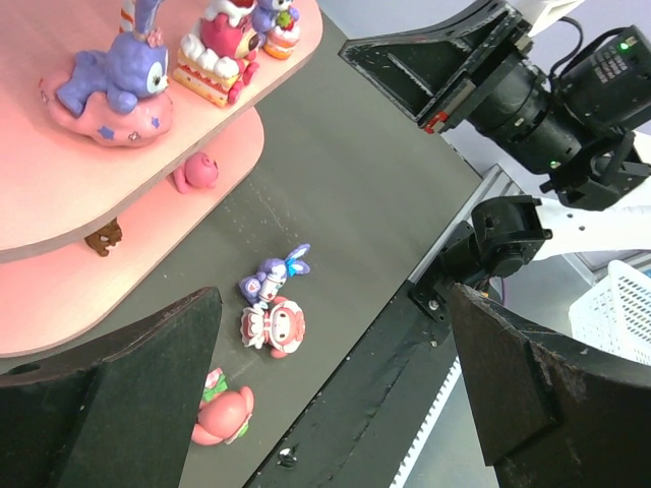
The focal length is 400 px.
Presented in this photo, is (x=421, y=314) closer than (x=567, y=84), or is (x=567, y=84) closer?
(x=567, y=84)

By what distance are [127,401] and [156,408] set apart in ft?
0.047

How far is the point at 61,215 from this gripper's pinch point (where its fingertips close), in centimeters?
14.0

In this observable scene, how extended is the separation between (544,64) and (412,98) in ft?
1.512

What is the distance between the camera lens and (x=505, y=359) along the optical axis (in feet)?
0.325

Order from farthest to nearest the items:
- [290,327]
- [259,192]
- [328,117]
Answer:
[328,117] → [259,192] → [290,327]

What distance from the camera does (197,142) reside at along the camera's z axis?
0.249m

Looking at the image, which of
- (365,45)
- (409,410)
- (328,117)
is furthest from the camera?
(328,117)

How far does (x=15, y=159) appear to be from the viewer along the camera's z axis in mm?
190

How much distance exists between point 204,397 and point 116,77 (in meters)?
0.250

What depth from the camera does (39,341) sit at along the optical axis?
0.299m

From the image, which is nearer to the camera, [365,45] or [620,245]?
[365,45]

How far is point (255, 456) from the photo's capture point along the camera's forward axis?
1.179ft

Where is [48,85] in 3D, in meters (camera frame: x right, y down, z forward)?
(-0.139, -0.078, 0.194)

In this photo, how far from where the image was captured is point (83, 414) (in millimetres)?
71

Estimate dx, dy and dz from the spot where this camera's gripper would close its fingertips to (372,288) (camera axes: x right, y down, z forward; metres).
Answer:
(0.053, 0.036, 0.359)

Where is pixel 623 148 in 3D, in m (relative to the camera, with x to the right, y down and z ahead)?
(0.241, -0.079, 0.324)

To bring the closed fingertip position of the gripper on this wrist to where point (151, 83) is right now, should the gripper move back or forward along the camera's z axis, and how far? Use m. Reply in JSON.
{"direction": "forward", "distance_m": 0.045}

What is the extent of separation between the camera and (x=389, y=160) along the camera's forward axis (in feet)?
2.090

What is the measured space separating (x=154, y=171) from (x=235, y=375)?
0.764 feet

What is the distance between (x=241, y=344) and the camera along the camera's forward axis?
0.399 metres

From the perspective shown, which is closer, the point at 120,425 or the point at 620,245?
the point at 120,425

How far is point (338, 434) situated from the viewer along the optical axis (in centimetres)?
40.0

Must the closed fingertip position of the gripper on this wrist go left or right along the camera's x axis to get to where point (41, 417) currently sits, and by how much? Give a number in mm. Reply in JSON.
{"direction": "left", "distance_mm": 46}

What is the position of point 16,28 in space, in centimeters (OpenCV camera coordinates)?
(-17.5, -12.0, 22.0)

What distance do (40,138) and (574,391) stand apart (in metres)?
0.243

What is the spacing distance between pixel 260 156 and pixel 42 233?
35.6cm
